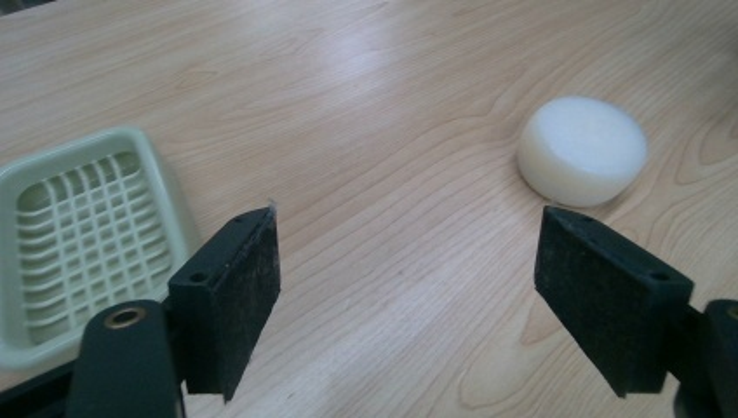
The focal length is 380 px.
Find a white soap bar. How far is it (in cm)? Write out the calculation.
Position in the image: (582, 150)
Edge pixels: (528, 126), (634, 178)
Apparent span = √((634 - 528)² + (178 - 126)²) = 118 px
Real span ≈ 6.2 cm
Depth = focal length · real span / apparent span = 380 · 6.2 / 118 = 20.0 cm
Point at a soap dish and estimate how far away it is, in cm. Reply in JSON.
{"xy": [98, 232], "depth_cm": 19.5}
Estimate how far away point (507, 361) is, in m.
0.178
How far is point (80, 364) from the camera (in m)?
0.054
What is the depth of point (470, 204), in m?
0.226
